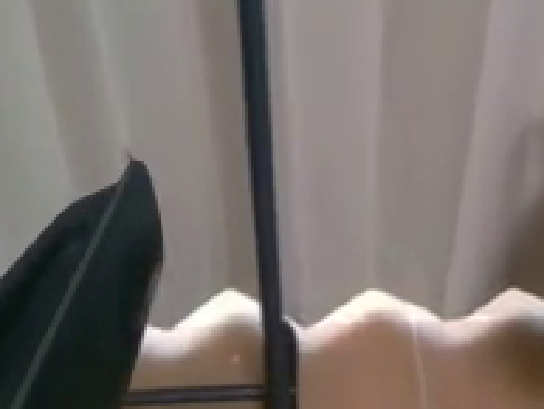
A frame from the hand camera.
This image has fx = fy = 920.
* **distance camera to pixel (491, 260):** 1.2 meters
* **pixel (503, 114) distance from lens:** 1.1 meters
* **pixel (280, 308) distance from lens:** 0.9 meters
* **pixel (491, 260) distance from pixel (503, 114):** 0.2 meters
